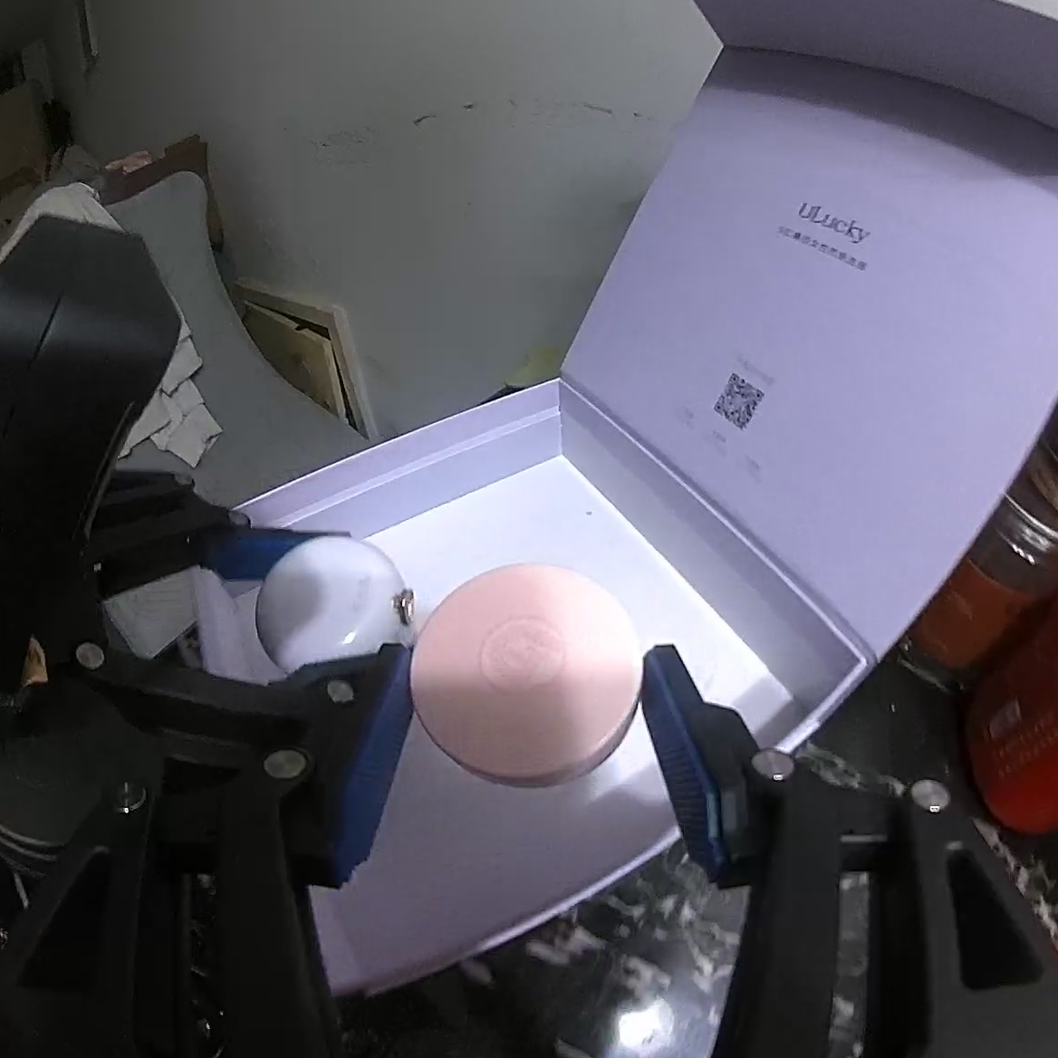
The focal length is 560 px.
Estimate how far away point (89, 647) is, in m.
0.091
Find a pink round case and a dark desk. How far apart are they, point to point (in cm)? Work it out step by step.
Pink round case: at (527, 687), depth ≈ 10.9 cm
Dark desk: at (622, 972), depth ≈ 15.4 cm
Difference across the image ≈ 14.3 cm
Depth difference = 15.4 − 10.9 = 4.5 cm
Straight-line distance = √(difference across the image² + depth difference²) = √(14.3² + 4.5²) = 15.0 cm
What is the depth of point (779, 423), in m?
0.210
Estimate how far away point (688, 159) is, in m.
0.239
